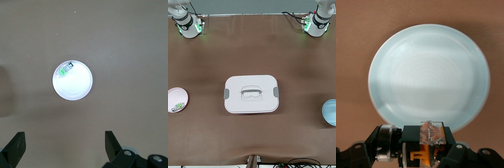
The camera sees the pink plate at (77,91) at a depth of 645 mm.
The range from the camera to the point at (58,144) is 669 mm.
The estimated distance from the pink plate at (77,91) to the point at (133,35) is 364 mm.
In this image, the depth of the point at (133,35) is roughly 633 mm.
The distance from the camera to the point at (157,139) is 686 mm.
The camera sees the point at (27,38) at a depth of 614 mm.
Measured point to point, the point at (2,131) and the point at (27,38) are 479 mm apart.
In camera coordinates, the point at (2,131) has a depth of 650 mm.
